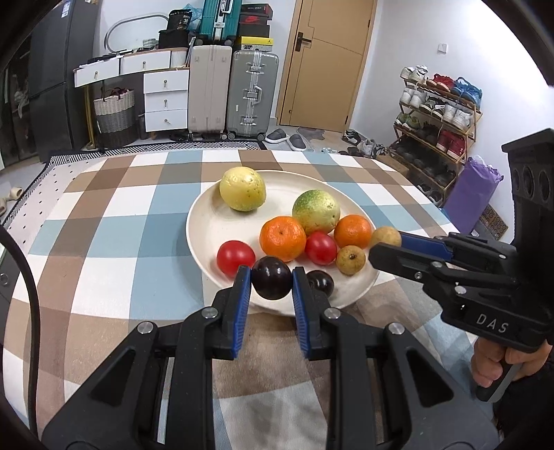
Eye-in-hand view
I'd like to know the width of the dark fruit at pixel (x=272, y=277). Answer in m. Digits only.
0.022

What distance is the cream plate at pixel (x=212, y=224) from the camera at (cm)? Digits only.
21.8

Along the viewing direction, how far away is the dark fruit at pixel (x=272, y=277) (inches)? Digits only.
4.4

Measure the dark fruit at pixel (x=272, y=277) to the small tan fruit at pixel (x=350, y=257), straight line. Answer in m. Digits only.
0.097

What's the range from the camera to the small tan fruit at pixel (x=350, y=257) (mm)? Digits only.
179

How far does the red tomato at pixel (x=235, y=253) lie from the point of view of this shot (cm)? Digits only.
16.3

